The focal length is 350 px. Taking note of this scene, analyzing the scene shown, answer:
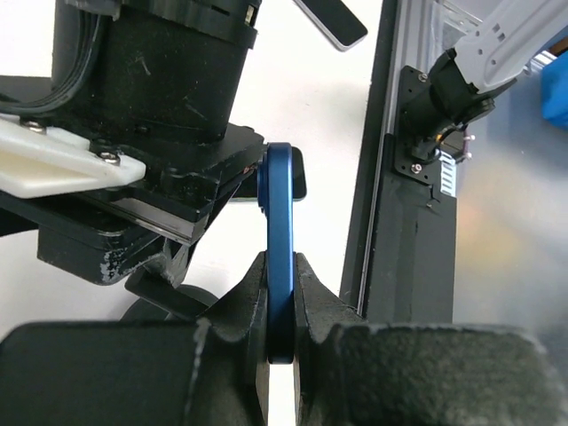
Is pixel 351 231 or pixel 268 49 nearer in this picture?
pixel 351 231

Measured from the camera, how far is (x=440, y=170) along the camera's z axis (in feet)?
1.720

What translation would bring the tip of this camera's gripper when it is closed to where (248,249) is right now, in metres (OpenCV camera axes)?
(-0.040, 0.017, 0.238)

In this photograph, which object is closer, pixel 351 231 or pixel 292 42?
pixel 351 231

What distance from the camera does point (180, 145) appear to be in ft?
0.352

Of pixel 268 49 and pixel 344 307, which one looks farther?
pixel 268 49

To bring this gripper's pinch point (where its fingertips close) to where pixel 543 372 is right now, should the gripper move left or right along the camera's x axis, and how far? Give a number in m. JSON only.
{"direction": "right", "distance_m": 0.025}

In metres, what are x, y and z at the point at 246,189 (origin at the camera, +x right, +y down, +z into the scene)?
(-0.045, -0.033, 0.393)

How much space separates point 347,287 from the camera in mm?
420

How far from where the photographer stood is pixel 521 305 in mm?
513

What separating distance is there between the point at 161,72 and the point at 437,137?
0.491 metres

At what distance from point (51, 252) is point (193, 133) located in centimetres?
5.3

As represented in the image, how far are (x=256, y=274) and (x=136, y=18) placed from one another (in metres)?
0.079

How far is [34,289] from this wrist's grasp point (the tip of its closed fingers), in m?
0.276

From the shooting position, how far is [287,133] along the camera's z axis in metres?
0.449

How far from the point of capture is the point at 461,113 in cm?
43.4

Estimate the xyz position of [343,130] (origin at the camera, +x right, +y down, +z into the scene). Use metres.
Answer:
(0.080, -0.123, 0.484)

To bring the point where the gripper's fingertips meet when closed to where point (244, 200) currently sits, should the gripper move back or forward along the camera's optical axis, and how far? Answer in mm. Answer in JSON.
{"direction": "forward", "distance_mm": 252}

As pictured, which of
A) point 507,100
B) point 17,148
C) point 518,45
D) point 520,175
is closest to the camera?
point 17,148

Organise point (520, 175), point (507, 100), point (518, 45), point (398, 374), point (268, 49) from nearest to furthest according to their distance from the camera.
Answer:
1. point (398, 374)
2. point (518, 45)
3. point (268, 49)
4. point (520, 175)
5. point (507, 100)

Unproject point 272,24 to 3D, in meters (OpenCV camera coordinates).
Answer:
(-0.019, -0.275, 0.490)

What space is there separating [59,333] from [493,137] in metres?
0.701

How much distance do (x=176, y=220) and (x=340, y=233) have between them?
0.359 meters

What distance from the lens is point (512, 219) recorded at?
560 mm

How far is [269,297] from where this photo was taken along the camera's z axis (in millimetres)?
99

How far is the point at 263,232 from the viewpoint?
0.400 meters

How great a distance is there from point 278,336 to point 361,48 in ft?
1.792
